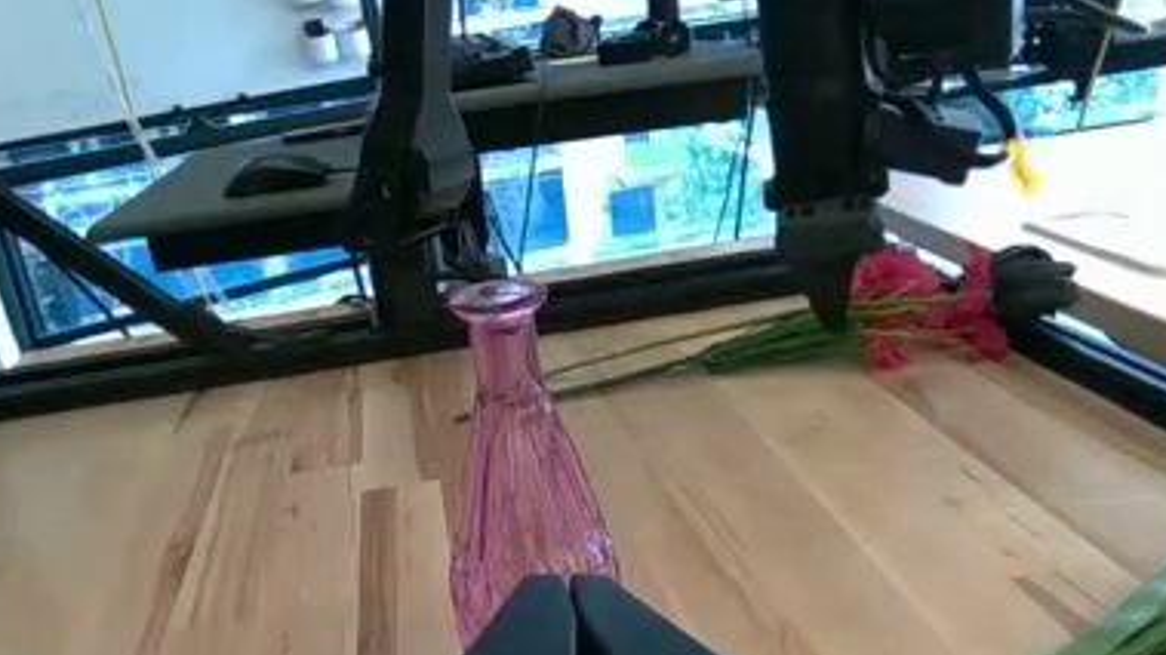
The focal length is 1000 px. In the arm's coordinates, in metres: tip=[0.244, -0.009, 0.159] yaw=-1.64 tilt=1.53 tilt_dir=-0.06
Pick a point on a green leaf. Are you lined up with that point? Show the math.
Green leaf: pixel (1146, 610)
Where the gripper would land if it went straight down: below the picture
Offset right in the picture ≈ 0.214 m
Offset up in the picture ≈ 0.218 m
Picture right, in the arm's axes = (cos(yaw), sin(yaw)) = (cos(-1.64), sin(-1.64)) = (-0.069, -0.998)
Picture up, in the arm's axes = (-sin(yaw), cos(yaw)) = (0.998, -0.069)
Move = offset right · picture right + offset up · picture up = 0.214 · (-0.069, -0.998) + 0.218 · (0.998, -0.069) = (0.203, -0.229) m
Target = tip + move = (0.244, -0.009) + (0.203, -0.229) = (0.447, -0.238) m
Distance to move = √(0.203² + (-0.229)²) = 0.306 m
Lined up (within 0.02 m)? 0.306 ≥ 0.02, so no
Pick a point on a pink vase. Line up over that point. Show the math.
Pink vase: pixel (530, 521)
Where the gripper would land if it went straight down: below the picture
Offset right in the picture ≈ -0.005 m
Offset up in the picture ≈ 0.238 m
Picture right, in the arm's axes = (cos(yaw), sin(yaw)) = (cos(-1.64), sin(-1.64)) = (-0.069, -0.998)
Picture up, in the arm's axes = (-sin(yaw), cos(yaw)) = (0.998, -0.069)
Move = offset right · picture right + offset up · picture up = -0.005 · (-0.069, -0.998) + 0.238 · (0.998, -0.069) = (0.238, -0.011) m
Target = tip + move = (0.244, -0.009) + (0.238, -0.011) = (0.482, -0.020) m
Distance to move = √(0.238² + (-0.011)²) = 0.238 m
Lined up before the move (within 0.02 m)? 0.238 ≥ 0.02, so no
